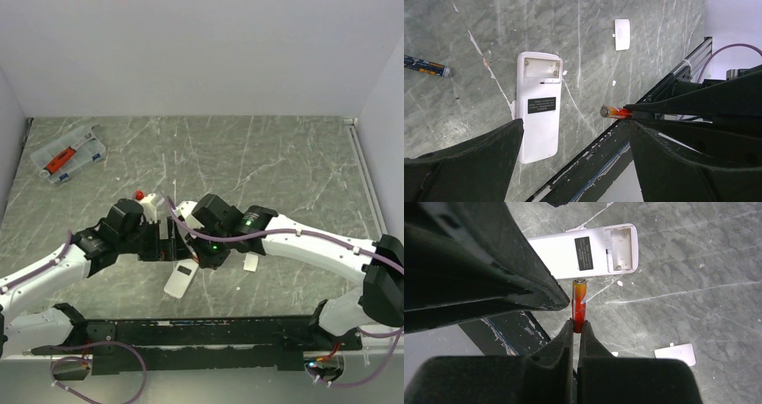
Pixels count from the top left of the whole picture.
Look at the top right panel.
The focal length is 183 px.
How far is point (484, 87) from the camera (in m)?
0.189
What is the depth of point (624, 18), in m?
0.305
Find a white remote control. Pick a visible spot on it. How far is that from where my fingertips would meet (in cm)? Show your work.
Where the fingertips would meet: at (575, 123), depth ~ 14.9 cm
White remote control: at (539, 126), depth ~ 22.1 cm
Forward = object depth - fingertip depth = 22.1 - 14.9 = 7.2 cm
Right of the fingertips ~ -4.6 cm
Down from the fingertips ~ 1.2 cm
Total distance = sqrt(forward**2 + right**2 + down**2) = sqrt(7.2**2 + (-4.6)**2 + 1.2**2) = 8.6 cm
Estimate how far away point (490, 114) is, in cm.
19.8
